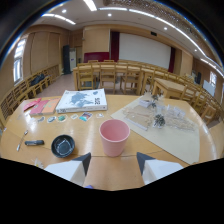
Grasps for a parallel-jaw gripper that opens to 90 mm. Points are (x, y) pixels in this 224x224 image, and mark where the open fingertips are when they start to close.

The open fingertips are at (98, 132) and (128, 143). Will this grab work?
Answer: Yes

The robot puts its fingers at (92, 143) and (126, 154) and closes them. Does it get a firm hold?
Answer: No

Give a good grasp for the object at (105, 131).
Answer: [[98, 134], [130, 137]]

